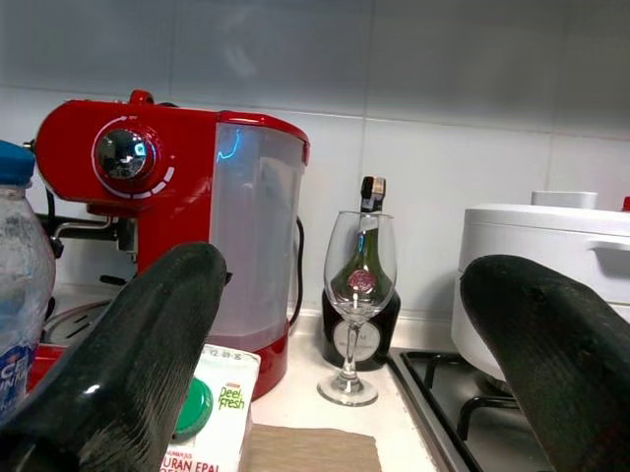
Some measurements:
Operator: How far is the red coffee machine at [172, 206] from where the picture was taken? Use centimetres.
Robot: Approx. 36.1 centimetres
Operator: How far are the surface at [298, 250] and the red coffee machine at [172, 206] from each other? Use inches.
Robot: Approx. 9.5 inches
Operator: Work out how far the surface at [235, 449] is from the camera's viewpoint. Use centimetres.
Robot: Approx. 20.6 centimetres
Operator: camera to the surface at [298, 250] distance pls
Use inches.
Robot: Approx. 22.5 inches
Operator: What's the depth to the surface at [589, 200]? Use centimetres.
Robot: Approx. 39.3 centimetres
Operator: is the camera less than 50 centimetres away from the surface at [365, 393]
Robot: Yes
